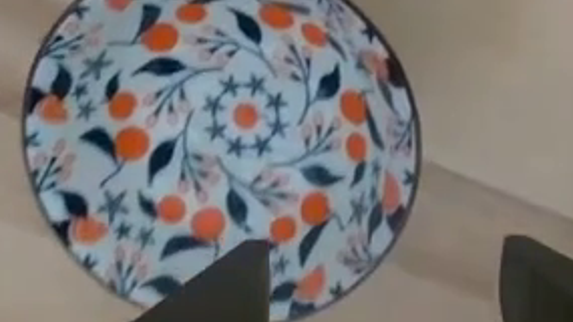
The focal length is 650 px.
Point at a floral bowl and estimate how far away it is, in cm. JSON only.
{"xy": [220, 131], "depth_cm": 24.0}
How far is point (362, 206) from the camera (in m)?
0.220
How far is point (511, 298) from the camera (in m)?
0.101
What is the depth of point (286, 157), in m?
0.239
